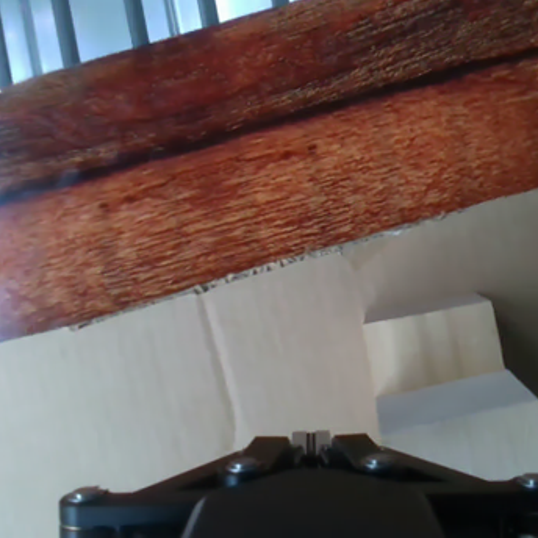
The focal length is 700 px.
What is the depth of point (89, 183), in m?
0.391
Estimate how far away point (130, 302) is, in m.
0.389
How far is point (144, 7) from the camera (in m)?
0.389
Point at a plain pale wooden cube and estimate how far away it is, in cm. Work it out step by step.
Pixel: (432, 340)
Opposite edges: (369, 355), (495, 332)
Size in the image = sqrt((495 - 369)^2 + (355 - 332)^2) = 128 px
Physical size ≈ 5.6 cm
Depth = focal length * physical size / size in the image = 700 * 5.6 / 128 = 30.6 cm
